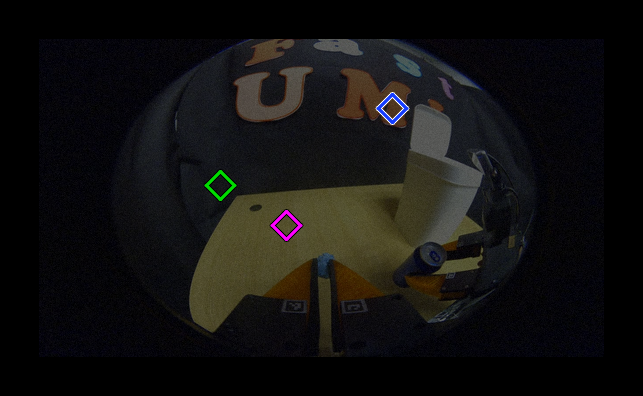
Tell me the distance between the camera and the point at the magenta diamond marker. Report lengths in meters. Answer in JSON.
{"estimate_m": 0.472}

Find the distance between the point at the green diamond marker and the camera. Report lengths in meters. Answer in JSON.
{"estimate_m": 0.513}

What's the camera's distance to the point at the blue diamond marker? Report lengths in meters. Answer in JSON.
{"estimate_m": 0.477}

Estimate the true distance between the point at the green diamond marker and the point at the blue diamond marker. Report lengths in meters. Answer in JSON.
{"estimate_m": 0.902}

